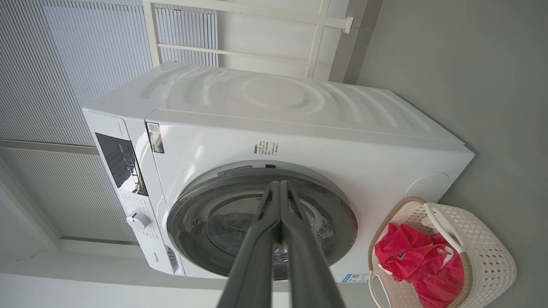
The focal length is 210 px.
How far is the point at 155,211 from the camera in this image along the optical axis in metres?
0.517

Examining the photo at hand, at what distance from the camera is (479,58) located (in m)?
0.444

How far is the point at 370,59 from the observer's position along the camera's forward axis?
944 millimetres

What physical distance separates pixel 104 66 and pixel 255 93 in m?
0.956

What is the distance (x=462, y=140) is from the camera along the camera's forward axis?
1.611 feet

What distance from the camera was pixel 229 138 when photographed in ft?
1.325

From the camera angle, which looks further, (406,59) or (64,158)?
(64,158)

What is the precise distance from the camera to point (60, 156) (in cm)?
125.9

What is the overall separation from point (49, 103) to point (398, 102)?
5.582ft

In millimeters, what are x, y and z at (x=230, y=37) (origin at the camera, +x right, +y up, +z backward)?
(-195, 632, -960)

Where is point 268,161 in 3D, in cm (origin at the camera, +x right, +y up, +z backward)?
(-1.0, 2.3, -42.5)

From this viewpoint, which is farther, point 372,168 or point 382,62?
point 382,62

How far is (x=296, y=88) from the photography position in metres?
0.623

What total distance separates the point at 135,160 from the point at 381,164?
51.1 cm

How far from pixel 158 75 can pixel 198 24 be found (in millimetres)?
513

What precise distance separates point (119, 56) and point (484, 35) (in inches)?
52.96

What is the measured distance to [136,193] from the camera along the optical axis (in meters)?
0.486

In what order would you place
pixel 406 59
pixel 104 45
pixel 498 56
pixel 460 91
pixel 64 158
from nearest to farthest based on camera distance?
pixel 498 56 → pixel 460 91 → pixel 406 59 → pixel 104 45 → pixel 64 158

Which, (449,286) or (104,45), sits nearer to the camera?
(449,286)

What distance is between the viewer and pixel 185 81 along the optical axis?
561mm

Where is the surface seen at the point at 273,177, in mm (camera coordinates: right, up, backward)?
(1, -9, -410)

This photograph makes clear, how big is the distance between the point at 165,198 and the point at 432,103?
0.756 metres

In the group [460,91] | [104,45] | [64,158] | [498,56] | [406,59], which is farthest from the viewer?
[64,158]
